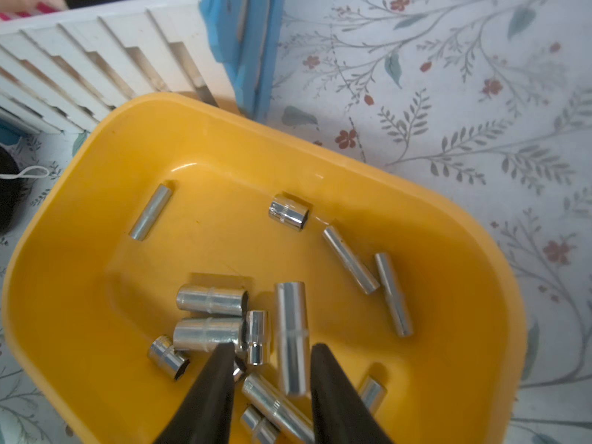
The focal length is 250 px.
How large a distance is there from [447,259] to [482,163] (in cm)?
9.4

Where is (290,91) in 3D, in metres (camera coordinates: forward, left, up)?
(0.220, 0.006, 0.109)

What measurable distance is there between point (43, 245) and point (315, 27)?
27.5 centimetres

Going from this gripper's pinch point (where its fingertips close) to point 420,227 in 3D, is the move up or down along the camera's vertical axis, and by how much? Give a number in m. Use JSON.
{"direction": "up", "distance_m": 0.046}

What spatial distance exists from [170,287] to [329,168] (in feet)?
0.477

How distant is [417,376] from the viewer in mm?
146

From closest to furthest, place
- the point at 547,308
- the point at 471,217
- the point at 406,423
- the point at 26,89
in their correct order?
the point at 471,217 < the point at 406,423 < the point at 547,308 < the point at 26,89

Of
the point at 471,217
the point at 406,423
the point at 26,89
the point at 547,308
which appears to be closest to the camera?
the point at 471,217

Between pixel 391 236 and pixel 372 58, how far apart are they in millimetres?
152

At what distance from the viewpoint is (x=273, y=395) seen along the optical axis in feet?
0.490

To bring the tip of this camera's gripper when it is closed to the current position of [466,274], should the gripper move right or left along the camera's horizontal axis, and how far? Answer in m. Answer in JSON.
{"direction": "right", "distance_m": 0.085}

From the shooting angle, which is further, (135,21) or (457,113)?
(457,113)

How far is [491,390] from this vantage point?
0.322 ft

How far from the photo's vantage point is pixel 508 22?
0.211 m

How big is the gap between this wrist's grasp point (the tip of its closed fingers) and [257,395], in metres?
0.073

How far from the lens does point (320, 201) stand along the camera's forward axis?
167 millimetres

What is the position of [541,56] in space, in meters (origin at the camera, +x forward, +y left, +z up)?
(0.200, -0.178, 0.113)

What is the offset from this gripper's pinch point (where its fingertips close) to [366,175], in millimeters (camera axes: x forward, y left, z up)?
(26, -42, 70)

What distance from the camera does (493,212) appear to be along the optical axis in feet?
0.575

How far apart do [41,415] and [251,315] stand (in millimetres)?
186

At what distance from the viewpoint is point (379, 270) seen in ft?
0.538

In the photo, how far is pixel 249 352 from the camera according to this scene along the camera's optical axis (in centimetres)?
15.6

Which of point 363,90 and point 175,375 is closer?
point 175,375

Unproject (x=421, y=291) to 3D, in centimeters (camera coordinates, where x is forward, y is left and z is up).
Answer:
(16.1, -7.5, -3.9)

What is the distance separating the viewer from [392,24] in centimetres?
22.4
